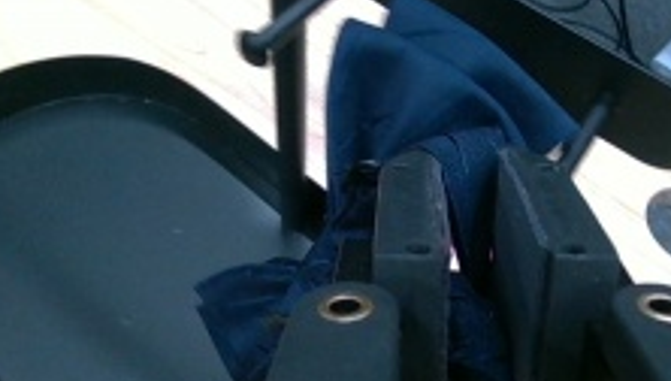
distance from camera to the surface at [37, 207], in centimeters? Number only. -> 32.4
distance from camera to the surface at [249, 137], in centimeters? Number only. -> 32.0
distance from camera to the surface at [669, 243], in centimeters? Number only. -> 33.2
